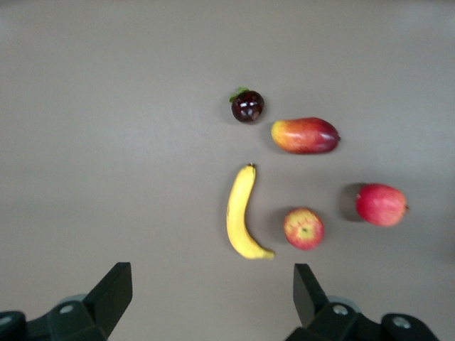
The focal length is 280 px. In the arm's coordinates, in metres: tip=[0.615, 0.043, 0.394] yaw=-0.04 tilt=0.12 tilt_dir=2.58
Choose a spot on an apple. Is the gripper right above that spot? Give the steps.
Apple: pixel (303, 227)
Spot straight below the gripper: (244, 199)
Offset right in the picture ≈ 0.107 m
Offset up in the picture ≈ -0.046 m
Picture right, in the arm's axes = (cos(yaw), sin(yaw)) = (cos(-0.04), sin(-0.04)) = (0.999, -0.040)
Picture up, in the arm's axes = (-sin(yaw), cos(yaw)) = (0.040, 0.999)
Move = offset right × picture right + offset up × picture up = 0.107 × (0.999, -0.040) + (-0.046) × (0.040, 0.999) = (0.105, -0.050) m
New position = tip + move = (0.615, 0.043) + (0.105, -0.050) = (0.720, -0.007) m
Length of the move = √(0.105² + (-0.050)²) = 0.116 m
Lined up (within 0.02 m)? 0.116 ≥ 0.02, so no
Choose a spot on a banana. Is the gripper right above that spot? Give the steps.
Banana: pixel (242, 214)
Spot straight below the gripper: (244, 199)
Offset right in the picture ≈ -0.005 m
Offset up in the picture ≈ -0.027 m
Picture right, in the arm's axes = (cos(yaw), sin(yaw)) = (cos(-0.04), sin(-0.04)) = (0.999, -0.040)
Picture up, in the arm's axes = (-sin(yaw), cos(yaw)) = (0.040, 0.999)
Move = offset right × picture right + offset up × picture up = -0.005 × (0.999, -0.040) + (-0.027) × (0.040, 0.999) = (-0.006, -0.027) m
New position = tip + move = (0.615, 0.043) + (-0.006, -0.027) = (0.609, 0.016) m
Length of the move = √((-0.006)² + (-0.027)²) = 0.028 m
Lined up (within 0.02 m)? 0.028 ≥ 0.02, so no
